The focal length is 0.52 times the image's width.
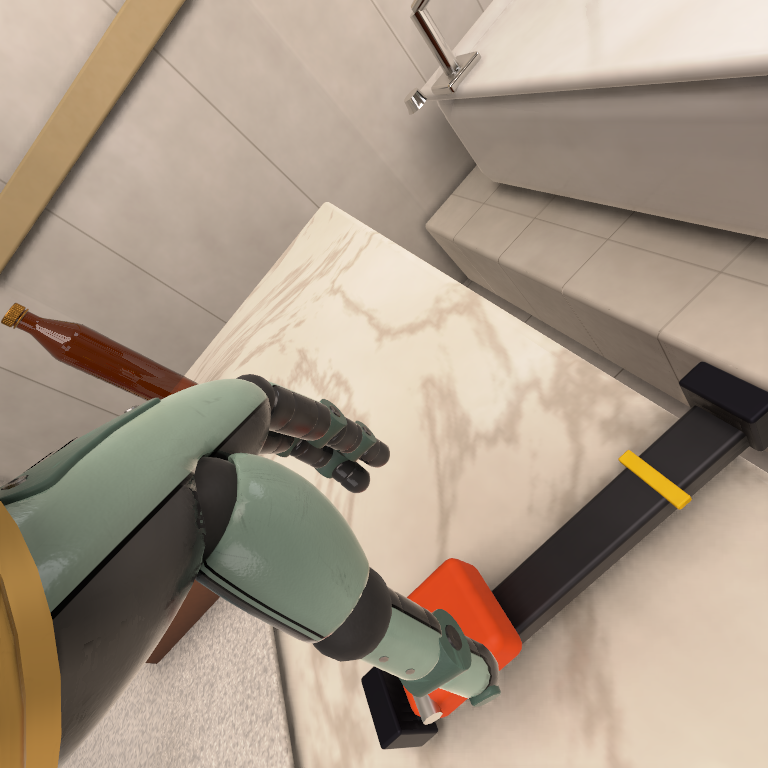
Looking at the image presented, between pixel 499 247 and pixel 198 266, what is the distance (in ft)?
3.63

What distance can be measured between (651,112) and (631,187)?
0.22 m

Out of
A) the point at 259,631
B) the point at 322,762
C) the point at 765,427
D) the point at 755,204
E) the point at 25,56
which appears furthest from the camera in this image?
the point at 25,56

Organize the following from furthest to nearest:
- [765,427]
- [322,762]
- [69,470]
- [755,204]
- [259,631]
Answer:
[755,204]
[259,631]
[322,762]
[765,427]
[69,470]

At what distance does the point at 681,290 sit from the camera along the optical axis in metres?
0.90

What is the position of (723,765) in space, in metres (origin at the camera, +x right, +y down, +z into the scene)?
(0.136, 0.152, 0.166)

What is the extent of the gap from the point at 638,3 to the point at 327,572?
1121mm

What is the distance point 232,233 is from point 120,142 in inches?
16.29

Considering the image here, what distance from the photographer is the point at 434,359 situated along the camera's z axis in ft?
1.31

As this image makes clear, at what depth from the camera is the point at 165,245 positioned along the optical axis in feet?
4.95

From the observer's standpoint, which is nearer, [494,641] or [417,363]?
[494,641]

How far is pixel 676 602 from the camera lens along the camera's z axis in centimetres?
19.9

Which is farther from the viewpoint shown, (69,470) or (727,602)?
(727,602)

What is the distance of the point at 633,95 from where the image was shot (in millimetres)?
761

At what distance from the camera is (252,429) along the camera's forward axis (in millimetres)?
95

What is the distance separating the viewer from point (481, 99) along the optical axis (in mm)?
1161

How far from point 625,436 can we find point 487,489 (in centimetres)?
9.5

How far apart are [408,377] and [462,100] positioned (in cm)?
119.8

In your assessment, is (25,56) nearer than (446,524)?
No

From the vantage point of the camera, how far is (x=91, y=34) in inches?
46.53

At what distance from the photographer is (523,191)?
144.8cm

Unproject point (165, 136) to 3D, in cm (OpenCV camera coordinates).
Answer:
(-71.0, -80.4, 135.4)

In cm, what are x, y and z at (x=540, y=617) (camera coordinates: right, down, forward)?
(8.2, 12.2, 21.7)
